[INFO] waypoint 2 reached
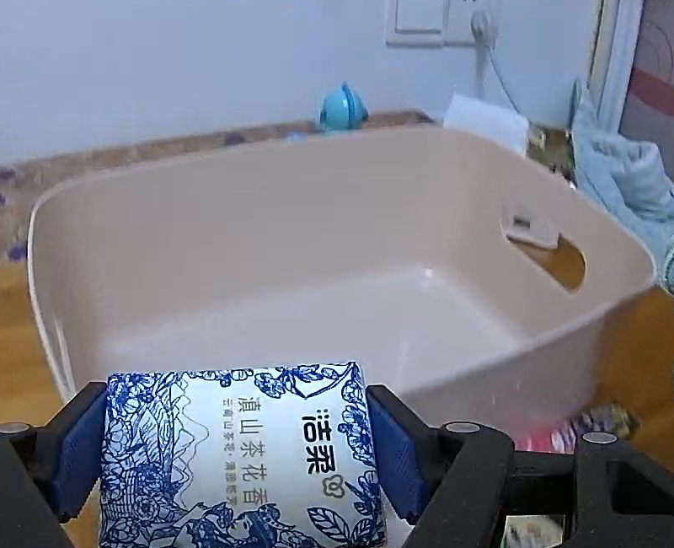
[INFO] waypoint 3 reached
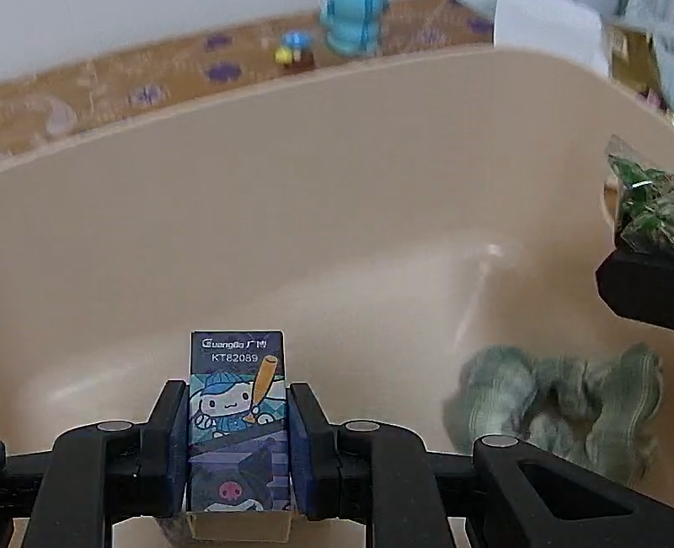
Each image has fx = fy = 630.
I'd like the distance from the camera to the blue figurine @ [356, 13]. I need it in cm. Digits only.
46.3
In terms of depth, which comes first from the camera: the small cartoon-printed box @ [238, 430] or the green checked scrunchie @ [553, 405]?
small cartoon-printed box
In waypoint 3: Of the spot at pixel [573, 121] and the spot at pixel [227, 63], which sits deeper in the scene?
spot at pixel [227, 63]
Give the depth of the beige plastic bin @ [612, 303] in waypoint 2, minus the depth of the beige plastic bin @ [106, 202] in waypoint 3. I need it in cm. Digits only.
4.9
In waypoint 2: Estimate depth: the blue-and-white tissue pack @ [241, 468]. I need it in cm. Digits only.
12.2
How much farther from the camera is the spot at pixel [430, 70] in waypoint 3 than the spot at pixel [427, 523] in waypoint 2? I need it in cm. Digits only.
17.9
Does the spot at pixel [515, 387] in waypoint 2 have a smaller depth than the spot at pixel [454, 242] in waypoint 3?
Yes.
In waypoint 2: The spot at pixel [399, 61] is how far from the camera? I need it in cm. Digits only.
75.4
